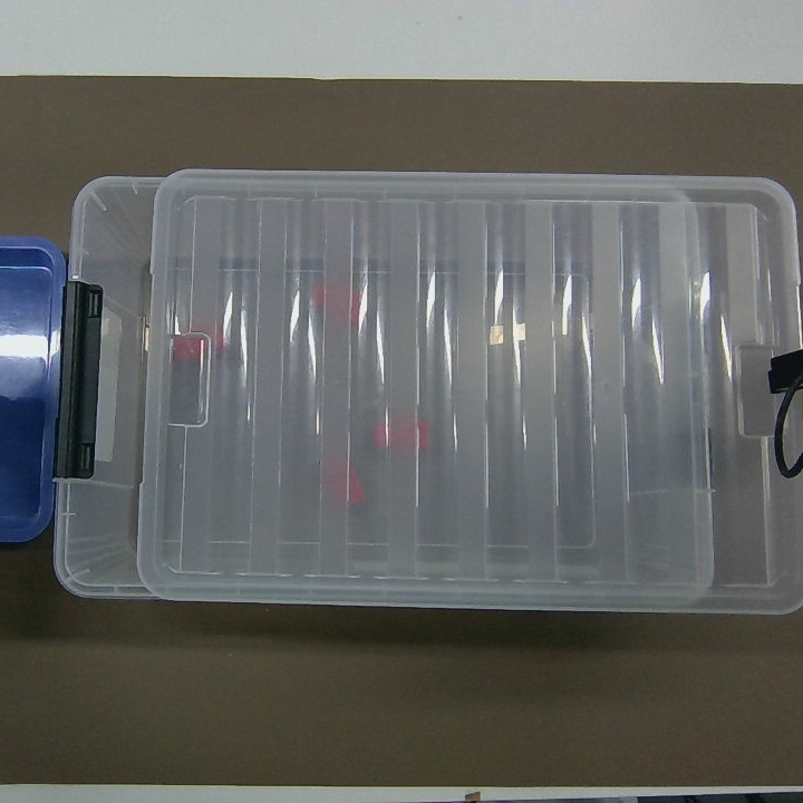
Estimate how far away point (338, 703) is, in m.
0.82
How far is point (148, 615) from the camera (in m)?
0.83
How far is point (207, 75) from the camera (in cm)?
89.7
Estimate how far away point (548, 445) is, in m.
0.68
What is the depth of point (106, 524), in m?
0.84
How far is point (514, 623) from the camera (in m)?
0.83
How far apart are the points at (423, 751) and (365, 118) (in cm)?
71.0
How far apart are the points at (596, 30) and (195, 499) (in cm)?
72.9
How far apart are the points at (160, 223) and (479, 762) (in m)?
0.64
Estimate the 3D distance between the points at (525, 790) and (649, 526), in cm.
34.4
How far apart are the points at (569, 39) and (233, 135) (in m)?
0.42
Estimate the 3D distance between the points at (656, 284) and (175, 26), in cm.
62.6
